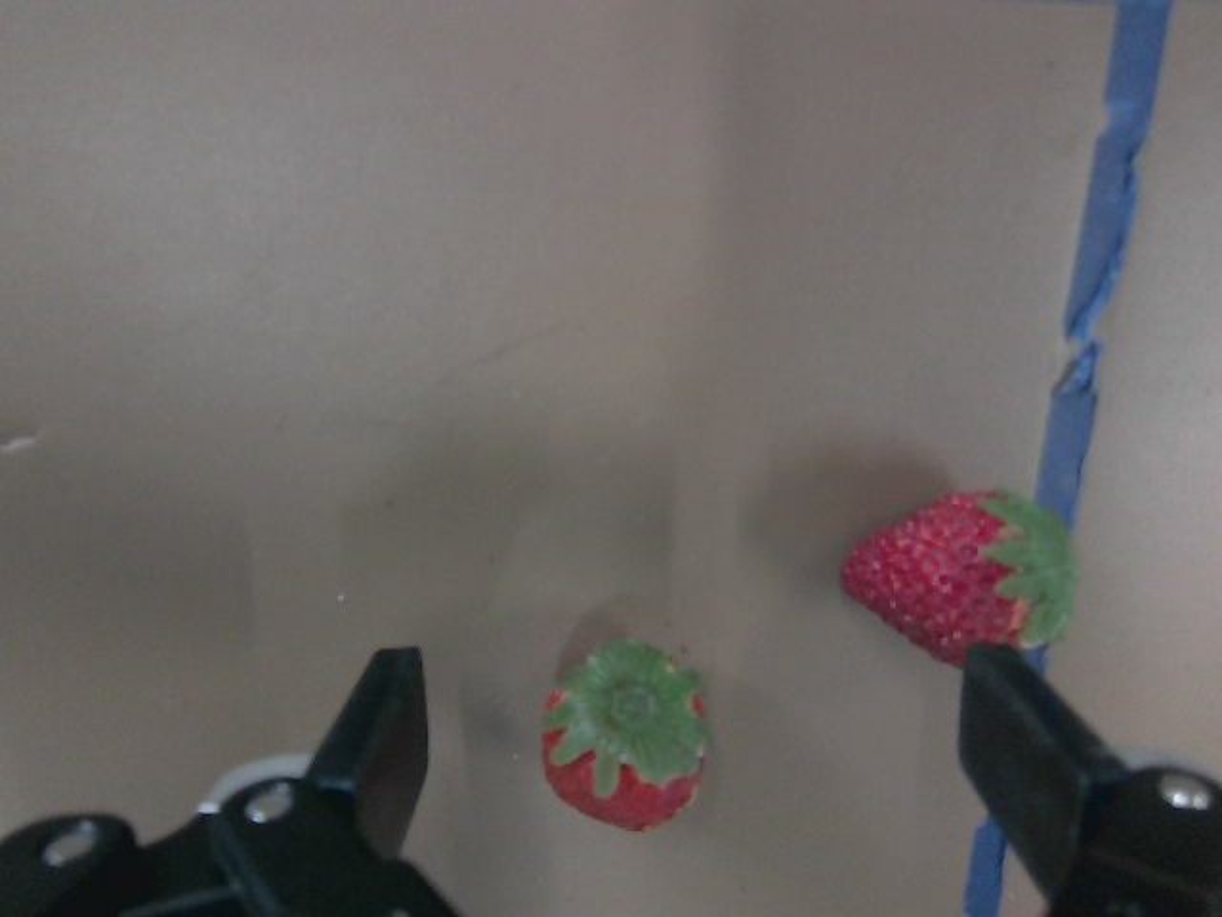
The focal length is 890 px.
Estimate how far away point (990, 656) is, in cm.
13.9
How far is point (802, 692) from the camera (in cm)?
18.5
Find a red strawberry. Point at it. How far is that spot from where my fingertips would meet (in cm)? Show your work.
Where the fingertips would meet: pixel (690, 672), depth ≈ 15.9 cm
Red strawberry: pixel (978, 568), depth ≈ 15.0 cm
Ahead = object depth - fingertip depth = 15.0 - 15.9 = -0.9 cm
Right of the fingertips ≈ 4.8 cm
Down from the fingertips ≈ -2.0 cm
Distance = sqrt(ahead^2 + right^2 + down^2) = sqrt((-0.9)^2 + 4.8^2 + (-2.0)^2) = 5.3 cm
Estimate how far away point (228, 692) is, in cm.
16.6
